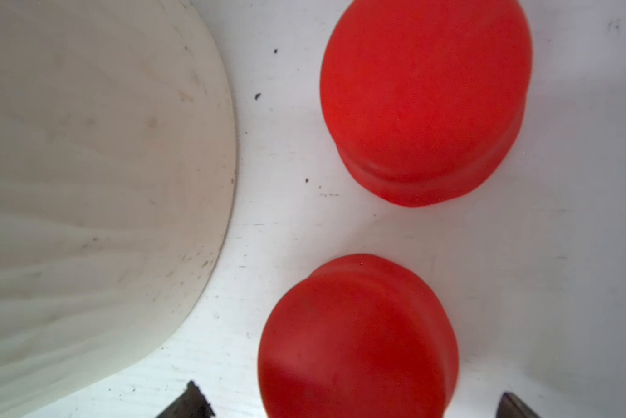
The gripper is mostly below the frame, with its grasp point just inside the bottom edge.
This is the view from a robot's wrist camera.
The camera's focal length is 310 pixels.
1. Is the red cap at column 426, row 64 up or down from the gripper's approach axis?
The gripper should go up.
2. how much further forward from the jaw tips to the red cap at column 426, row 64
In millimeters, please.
About 41 millimeters, forward only.
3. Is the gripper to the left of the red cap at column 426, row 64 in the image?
Yes
